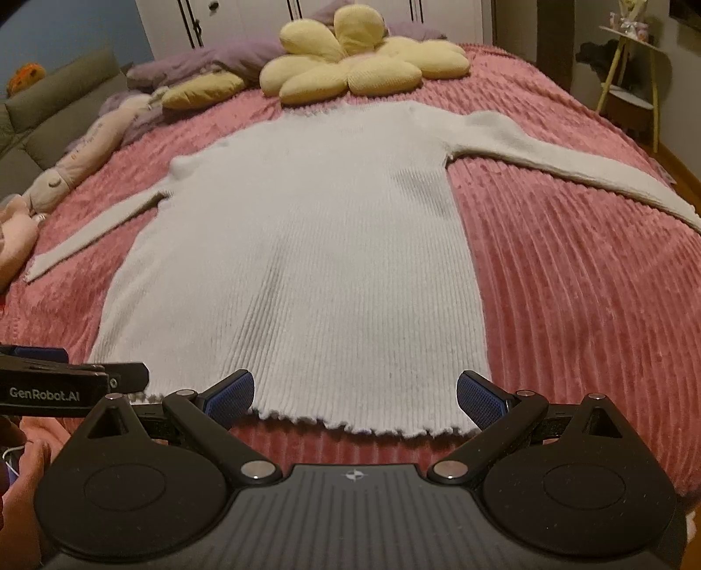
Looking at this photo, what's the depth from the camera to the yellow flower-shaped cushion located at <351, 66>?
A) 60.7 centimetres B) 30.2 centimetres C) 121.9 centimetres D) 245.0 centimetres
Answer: A)
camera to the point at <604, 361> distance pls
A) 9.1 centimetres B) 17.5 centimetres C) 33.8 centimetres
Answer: B)
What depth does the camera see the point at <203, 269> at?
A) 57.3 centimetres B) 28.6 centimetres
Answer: B)
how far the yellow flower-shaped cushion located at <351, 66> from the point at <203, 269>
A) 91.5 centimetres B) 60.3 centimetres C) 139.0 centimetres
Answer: B)
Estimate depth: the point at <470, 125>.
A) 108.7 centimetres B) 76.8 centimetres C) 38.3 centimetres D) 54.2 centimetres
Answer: C)
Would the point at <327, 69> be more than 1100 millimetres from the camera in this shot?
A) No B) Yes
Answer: A)
